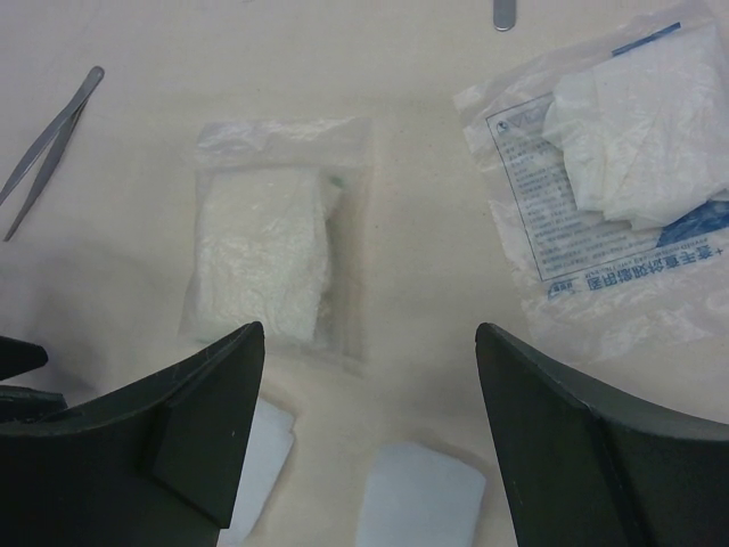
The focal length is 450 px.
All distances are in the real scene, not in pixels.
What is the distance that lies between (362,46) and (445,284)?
0.129 meters

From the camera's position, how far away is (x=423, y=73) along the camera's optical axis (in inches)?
8.48

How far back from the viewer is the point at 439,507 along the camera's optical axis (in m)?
0.189

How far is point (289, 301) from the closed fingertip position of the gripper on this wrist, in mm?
70

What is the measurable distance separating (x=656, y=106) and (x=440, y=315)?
0.119 metres

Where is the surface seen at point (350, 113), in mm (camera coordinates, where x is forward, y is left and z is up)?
(226, 12, 84)

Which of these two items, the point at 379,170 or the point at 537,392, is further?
the point at 379,170

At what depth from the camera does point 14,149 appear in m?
0.310

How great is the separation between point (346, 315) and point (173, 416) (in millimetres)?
137

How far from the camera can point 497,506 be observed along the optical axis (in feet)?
0.623

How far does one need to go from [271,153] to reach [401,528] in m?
0.191

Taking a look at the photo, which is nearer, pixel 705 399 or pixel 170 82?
pixel 705 399

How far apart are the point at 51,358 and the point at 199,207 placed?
0.511ft

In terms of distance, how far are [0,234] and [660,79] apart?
398mm

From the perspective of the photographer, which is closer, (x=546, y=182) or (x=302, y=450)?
(x=546, y=182)

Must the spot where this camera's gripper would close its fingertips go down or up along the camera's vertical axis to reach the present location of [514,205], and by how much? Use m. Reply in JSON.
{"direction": "up", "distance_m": 0.051}

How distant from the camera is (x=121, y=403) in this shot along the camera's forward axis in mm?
80

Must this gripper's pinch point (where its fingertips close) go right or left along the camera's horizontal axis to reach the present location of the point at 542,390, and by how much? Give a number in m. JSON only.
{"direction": "right", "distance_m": 0.037}

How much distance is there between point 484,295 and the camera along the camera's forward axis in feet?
0.649

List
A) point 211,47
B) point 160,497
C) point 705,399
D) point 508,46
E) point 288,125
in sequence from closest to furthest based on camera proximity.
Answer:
point 160,497 < point 705,399 < point 508,46 < point 288,125 < point 211,47

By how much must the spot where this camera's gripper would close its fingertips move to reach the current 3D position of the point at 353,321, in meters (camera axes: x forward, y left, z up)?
(0.067, 0.008, -0.002)

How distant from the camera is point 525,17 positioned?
0.661ft

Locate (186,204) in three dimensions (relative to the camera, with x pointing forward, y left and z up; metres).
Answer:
(0.257, 0.108, 0.044)

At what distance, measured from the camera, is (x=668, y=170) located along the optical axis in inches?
6.70

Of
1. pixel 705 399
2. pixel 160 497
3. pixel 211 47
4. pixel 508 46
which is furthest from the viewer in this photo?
pixel 211 47

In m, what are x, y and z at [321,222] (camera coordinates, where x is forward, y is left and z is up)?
(0.208, 0.024, 0.027)

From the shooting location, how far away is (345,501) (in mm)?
211
